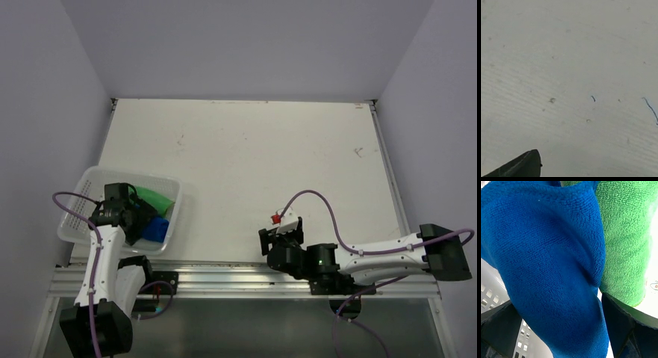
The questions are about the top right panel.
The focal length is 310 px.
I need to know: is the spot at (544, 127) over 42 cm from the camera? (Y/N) N
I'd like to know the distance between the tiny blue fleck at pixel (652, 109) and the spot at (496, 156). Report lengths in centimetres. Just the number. 11.9
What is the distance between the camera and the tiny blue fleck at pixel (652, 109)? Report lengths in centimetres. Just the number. 22.7
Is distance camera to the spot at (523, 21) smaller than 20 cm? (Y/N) N
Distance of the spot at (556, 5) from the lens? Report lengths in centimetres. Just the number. 27.2
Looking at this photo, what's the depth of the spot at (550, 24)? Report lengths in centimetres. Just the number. 26.7
